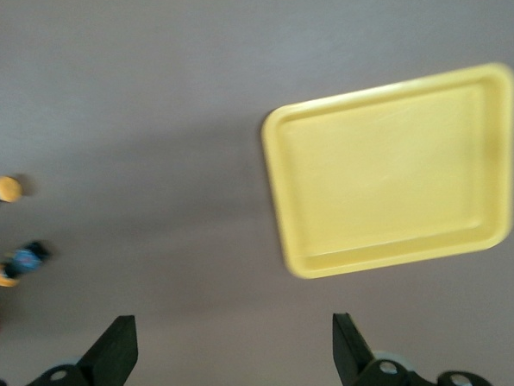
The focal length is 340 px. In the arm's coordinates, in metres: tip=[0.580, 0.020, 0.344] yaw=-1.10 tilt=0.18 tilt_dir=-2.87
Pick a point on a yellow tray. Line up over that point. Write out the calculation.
Yellow tray: at (394, 174)
Going straight down, the gripper lands at: (255, 172)
Error right in the image ≈ 0.207 m
Error up in the image ≈ -0.004 m
Image right, in the arm's axes = (cos(yaw), sin(yaw)) = (cos(-1.10), sin(-1.10)) = (0.454, -0.891)
Image up, in the arm's axes = (-sin(yaw), cos(yaw)) = (0.891, 0.454)
Move = error right * image right + error up * image up = 0.207 * (0.454, -0.891) + (-0.004) * (0.891, 0.454) = (0.090, -0.186) m
Target = tip + move = (0.580, 0.020) + (0.090, -0.186) = (0.670, -0.166) m
Length of the move = sqrt(0.090^2 + (-0.186)^2) = 0.207 m
Lined up already (within 0.02 m)? 0.207 >= 0.02, so no
